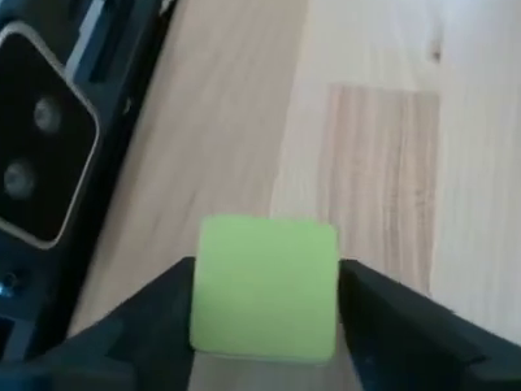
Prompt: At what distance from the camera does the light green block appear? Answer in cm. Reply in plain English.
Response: The light green block sits 8.5 centimeters from the camera.

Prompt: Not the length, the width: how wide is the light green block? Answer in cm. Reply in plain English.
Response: To fit around the light green block, the fingers should spread 2.8 centimeters.

